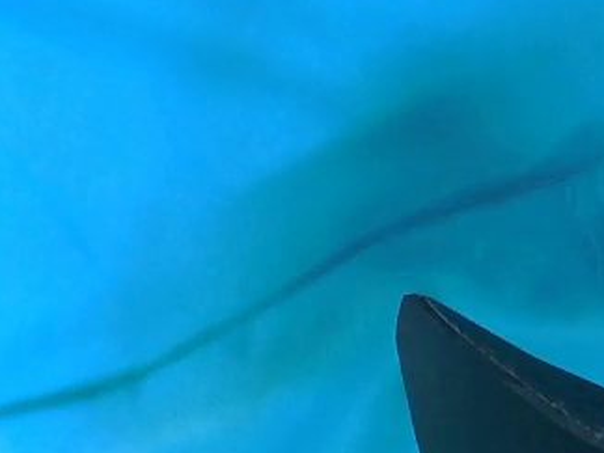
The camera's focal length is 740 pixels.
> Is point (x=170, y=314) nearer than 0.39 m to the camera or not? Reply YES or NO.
YES
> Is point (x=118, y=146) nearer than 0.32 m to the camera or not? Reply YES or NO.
YES
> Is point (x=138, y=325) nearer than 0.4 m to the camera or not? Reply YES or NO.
YES
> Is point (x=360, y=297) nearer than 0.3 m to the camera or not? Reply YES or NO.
YES
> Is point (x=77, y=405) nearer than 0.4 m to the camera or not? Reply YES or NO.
YES
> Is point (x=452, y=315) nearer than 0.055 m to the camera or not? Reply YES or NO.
NO
